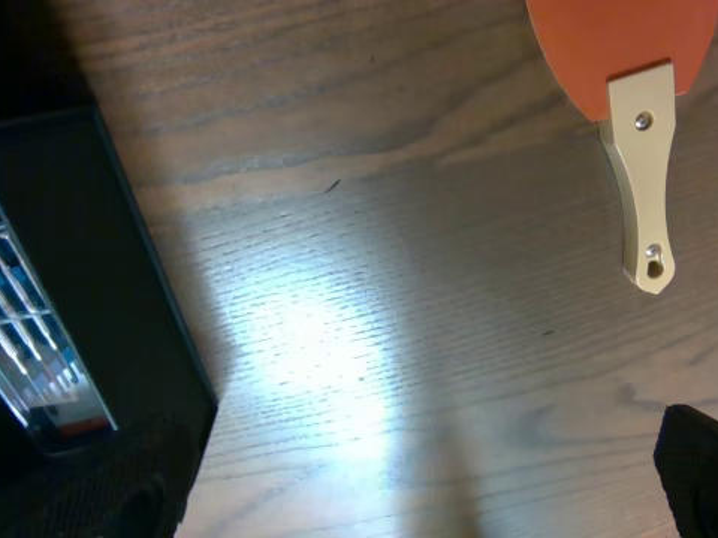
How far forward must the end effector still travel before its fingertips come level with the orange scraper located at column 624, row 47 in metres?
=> 0.182
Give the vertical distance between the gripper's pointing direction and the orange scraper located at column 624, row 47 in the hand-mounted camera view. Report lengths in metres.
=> 0.071 up
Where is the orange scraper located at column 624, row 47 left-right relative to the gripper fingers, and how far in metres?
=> 0.095 to the right
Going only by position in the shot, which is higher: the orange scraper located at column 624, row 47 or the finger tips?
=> the orange scraper located at column 624, row 47
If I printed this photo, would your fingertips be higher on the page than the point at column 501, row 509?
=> yes
